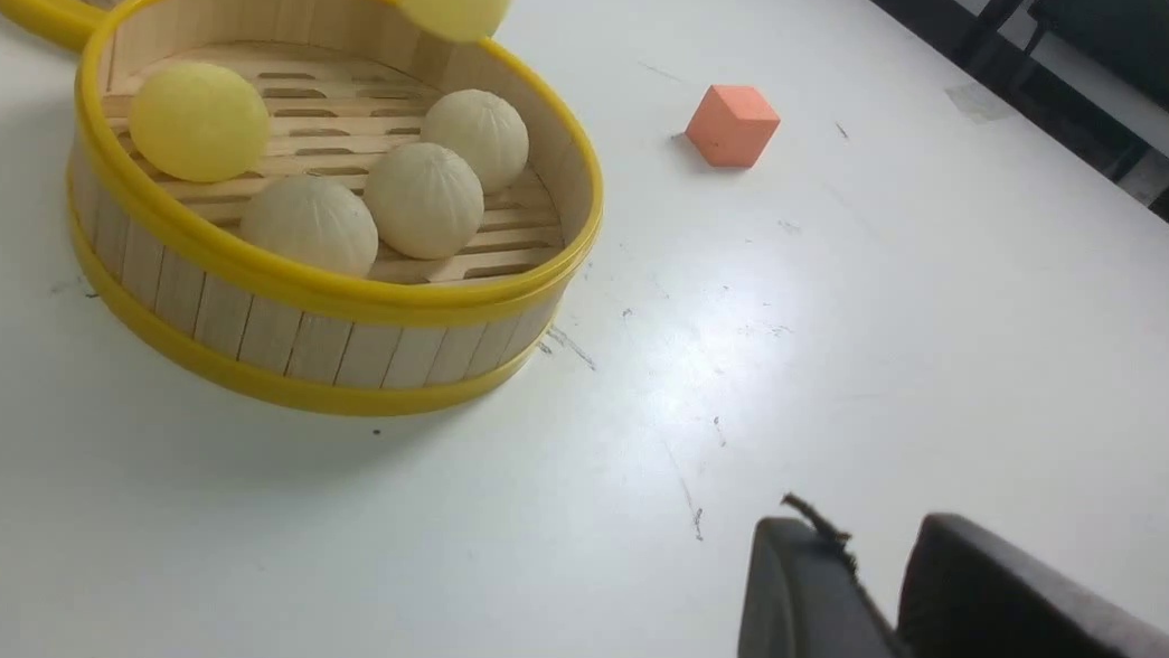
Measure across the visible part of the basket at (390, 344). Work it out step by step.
True size ~ 20.3 cm
Opposite edges: (77, 75), (553, 311)
Apparent size = sqrt((553 - 77)**2 + (311 - 75)**2) = 531 px
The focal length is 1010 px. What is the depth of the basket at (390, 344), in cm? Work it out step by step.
Depth = focal length * true size / apparent size = 1010 * 20.3 / 531 = 38.6 cm
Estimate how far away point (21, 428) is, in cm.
34.6
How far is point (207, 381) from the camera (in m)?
0.39
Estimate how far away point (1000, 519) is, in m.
0.48
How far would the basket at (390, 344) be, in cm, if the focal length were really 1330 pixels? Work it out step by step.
Depth = focal length * true size / apparent size = 1330 * 20.3 / 531 = 50.8 cm
